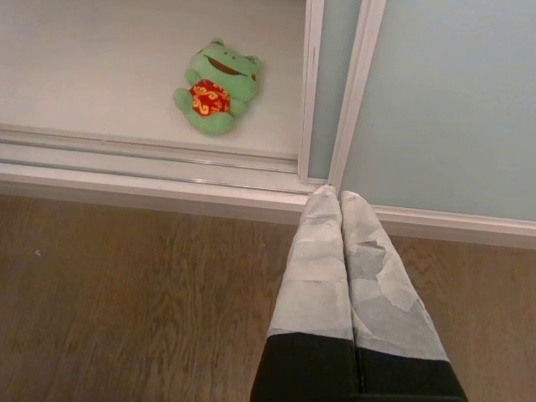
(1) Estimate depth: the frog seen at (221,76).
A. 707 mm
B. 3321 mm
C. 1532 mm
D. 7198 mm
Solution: A
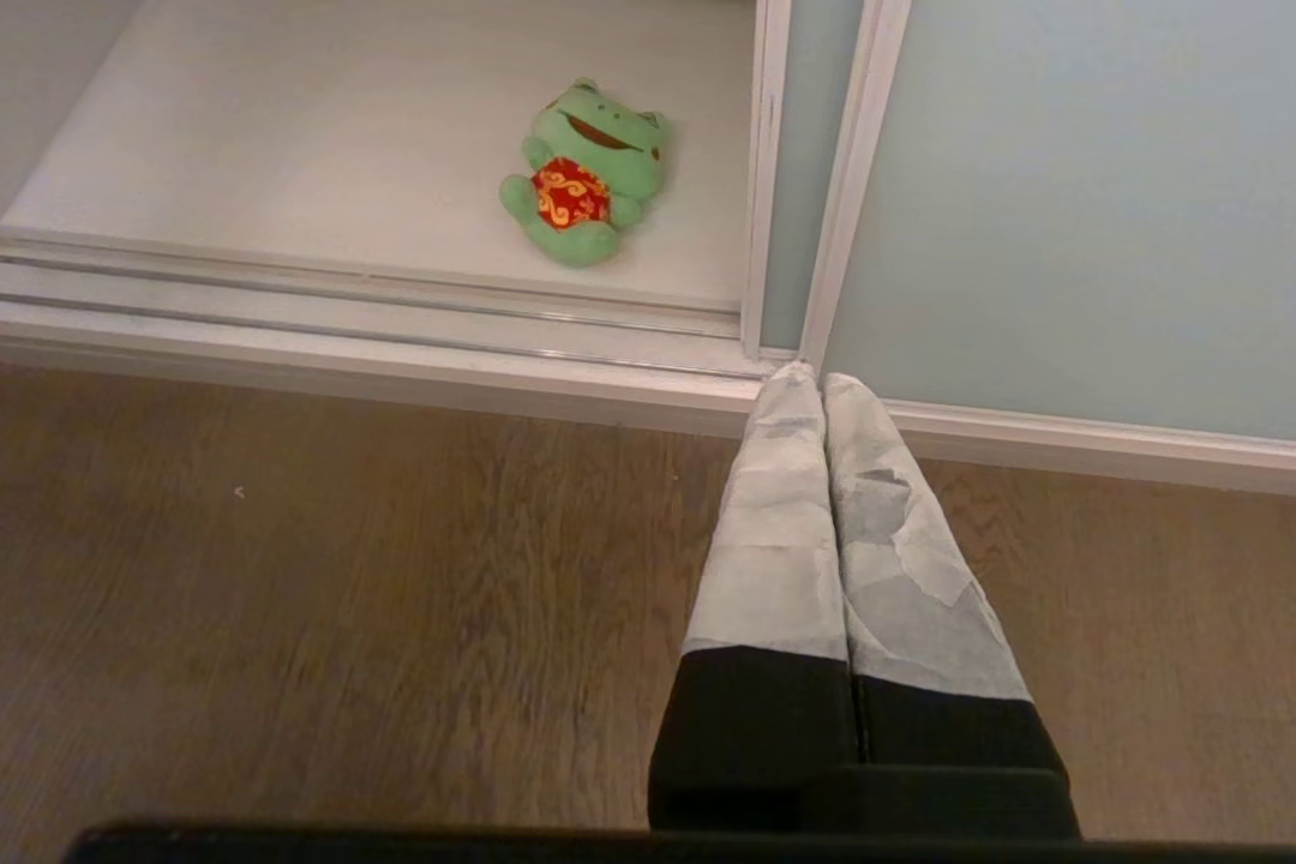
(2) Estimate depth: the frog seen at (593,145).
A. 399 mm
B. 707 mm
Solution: B
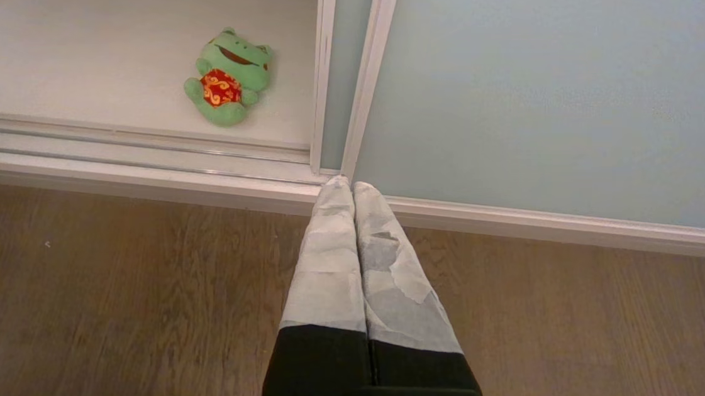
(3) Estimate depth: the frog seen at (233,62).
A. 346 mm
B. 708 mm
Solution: B
